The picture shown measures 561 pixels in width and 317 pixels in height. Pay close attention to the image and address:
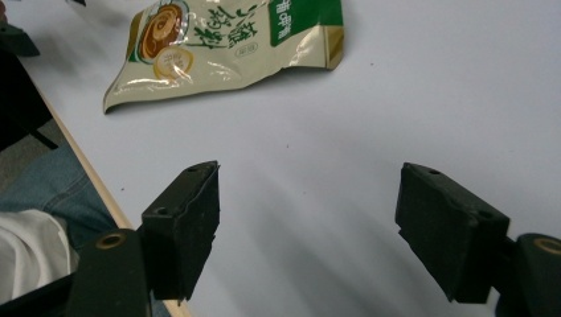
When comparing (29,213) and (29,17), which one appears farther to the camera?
(29,17)

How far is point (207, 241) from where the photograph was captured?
82 millimetres

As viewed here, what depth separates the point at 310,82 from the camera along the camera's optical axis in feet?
0.58

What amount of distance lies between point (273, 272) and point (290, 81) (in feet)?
0.38

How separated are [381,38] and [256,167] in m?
0.12

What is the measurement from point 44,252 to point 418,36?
0.36m

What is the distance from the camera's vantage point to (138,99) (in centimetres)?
20.4

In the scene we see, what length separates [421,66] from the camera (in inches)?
6.36

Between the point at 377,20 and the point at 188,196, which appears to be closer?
the point at 188,196

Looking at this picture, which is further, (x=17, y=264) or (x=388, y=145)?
(x=17, y=264)

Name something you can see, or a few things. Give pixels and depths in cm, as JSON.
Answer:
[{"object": "blue-trousered leg", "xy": [46, 192], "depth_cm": 33.9}, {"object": "pouch", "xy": [226, 45], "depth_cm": 20.8}]

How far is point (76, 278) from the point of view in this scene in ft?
0.17

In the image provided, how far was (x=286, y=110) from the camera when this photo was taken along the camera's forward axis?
170mm

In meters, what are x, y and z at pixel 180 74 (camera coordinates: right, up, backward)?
(-0.069, 0.058, -0.198)

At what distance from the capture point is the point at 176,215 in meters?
0.06

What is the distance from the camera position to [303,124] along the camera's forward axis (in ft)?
0.53

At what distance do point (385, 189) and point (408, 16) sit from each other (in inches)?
4.97

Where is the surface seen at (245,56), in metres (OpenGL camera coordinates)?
(-0.024, 0.071, -0.199)
